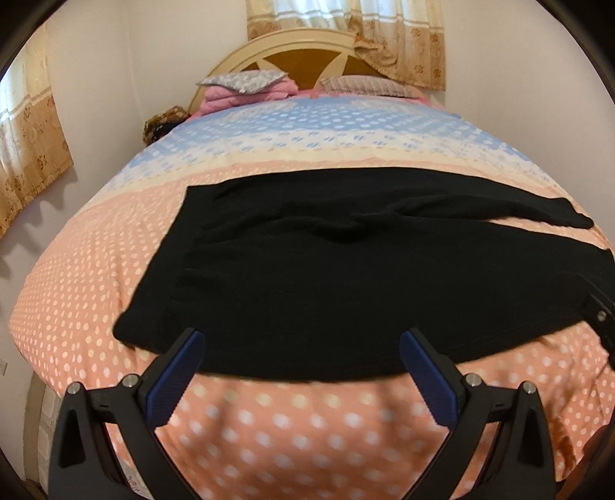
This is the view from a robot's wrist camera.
**Question:** camera to the bed at x=308, y=423 longer than camera to the spot at pixel x=362, y=124? (yes/no)
**Answer:** No.

**Question:** How far is the round headboard at x=300, y=58 to the bed at x=308, y=423? In cm, please.
**Answer:** 186.9 centimeters.

**Question:** Estimate depth: the round headboard at x=300, y=58. In cm, please.
**Answer:** 120.3 centimeters.

**Question:** Please estimate how far the spot at pixel x=143, y=259 lies from the spot at pixel x=339, y=99. In cm, please.
**Answer:** 115.4 centimeters.

**Question:** Estimate the camera's range to the spot at pixel x=107, y=302. In cm, please.
**Answer:** 22.2 centimeters.

**Question:** How far away from the viewer does the spot at pixel x=143, y=259 sit? In cm, please.
**Answer:** 26.6 centimeters.

**Question:** Length of the straight line joining the spot at pixel x=408, y=377 and the spot at pixel x=362, y=124? In cm, please.
**Answer:** 67.7 centimeters.

**Question:** How far into the scene is the spot at pixel x=189, y=185, counting from the camera? In cm, please.
**Answer:** 40.7 centimeters.

